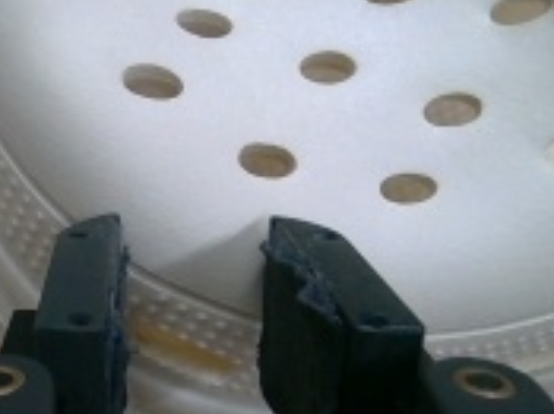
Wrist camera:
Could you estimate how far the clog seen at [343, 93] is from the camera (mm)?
Around 118 mm.
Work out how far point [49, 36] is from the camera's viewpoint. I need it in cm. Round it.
11 cm, roughly.
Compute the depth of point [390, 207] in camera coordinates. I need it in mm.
The depth is 107 mm.
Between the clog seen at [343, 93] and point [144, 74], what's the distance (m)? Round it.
It comes to 0.03 m.
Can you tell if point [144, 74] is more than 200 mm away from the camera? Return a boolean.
False
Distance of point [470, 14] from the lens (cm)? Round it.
About 13 cm.
